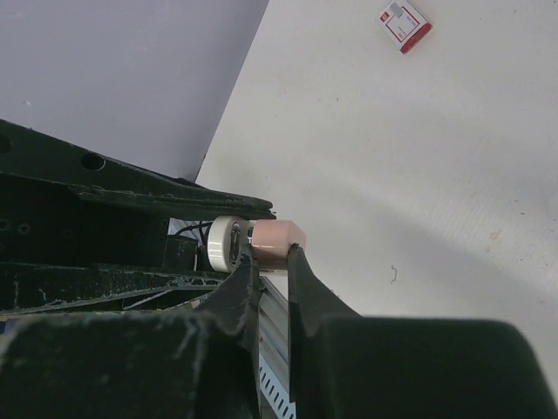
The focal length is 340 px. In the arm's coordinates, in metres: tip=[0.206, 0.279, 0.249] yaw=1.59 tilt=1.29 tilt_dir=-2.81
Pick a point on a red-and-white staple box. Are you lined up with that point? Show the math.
Red-and-white staple box: at (403, 23)
Where the gripper would land if lowered straight down: (468, 280)
Offset right in the image ≈ -0.025 m
Offset up in the image ≈ 0.296 m
Image right, in the arm's axes = (cos(yaw), sin(yaw)) = (cos(1.59), sin(1.59)) = (-0.019, 1.000)
Image up, in the arm's axes = (-sin(yaw), cos(yaw)) = (-1.000, -0.019)
Move = offset right × image right + offset up × image up = -0.025 × (-0.019, 1.000) + 0.296 × (-1.000, -0.019) = (-0.296, -0.031) m
New position = tip + move = (0.206, 0.279) + (-0.296, -0.031) = (-0.090, 0.248) m
Distance to move = √((-0.296)² + (-0.031)²) = 0.298 m
Lined up (within 0.02 m)? 0.298 ≥ 0.02, so no
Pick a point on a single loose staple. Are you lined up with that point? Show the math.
Single loose staple: at (394, 275)
Where the gripper would land if lowered straight down: (468, 280)
Offset right in the image ≈ -0.073 m
Offset up in the image ≈ 0.010 m
Image right, in the arm's axes = (cos(yaw), sin(yaw)) = (cos(1.59), sin(1.59)) = (-0.019, 1.000)
Image up, in the arm's axes = (-sin(yaw), cos(yaw)) = (-1.000, -0.019)
Move = offset right × image right + offset up × image up = -0.073 × (-0.019, 1.000) + 0.010 × (-1.000, -0.019) = (-0.009, -0.073) m
New position = tip + move = (0.206, 0.279) + (-0.009, -0.073) = (0.197, 0.206) m
Distance to move = √((-0.009)² + (-0.073)²) = 0.074 m
Lined up (within 0.02 m)? 0.074 ≥ 0.02, so no
